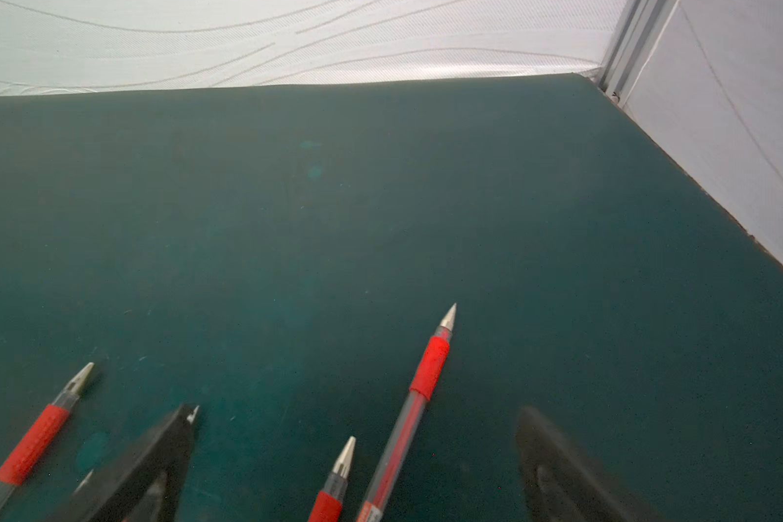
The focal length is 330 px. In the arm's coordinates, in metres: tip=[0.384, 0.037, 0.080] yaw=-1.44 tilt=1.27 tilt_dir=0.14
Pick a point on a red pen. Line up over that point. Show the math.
Red pen: pixel (324, 516)
Spot straight below the gripper: (354, 489)
Offset right in the picture ≈ -0.012 m
Offset up in the picture ≈ -0.009 m
Picture right, in the arm's axes = (cos(yaw), sin(yaw)) = (cos(-1.44), sin(-1.44)) = (0.130, -0.991)
Picture up, in the arm's axes = (-sin(yaw), cos(yaw)) = (0.991, 0.130)
Move = offset right × picture right + offset up × picture up = -0.012 × (0.130, -0.991) + (-0.009) × (0.991, 0.130) = (-0.010, 0.011) m
Goal = tip + move = (0.384, 0.037) + (-0.010, 0.011) = (0.374, 0.048) m
Distance to move = √((-0.010)² + 0.011²) = 0.015 m
Lined up before moving (within 0.02 m)? 0.015 < 0.02, so yes
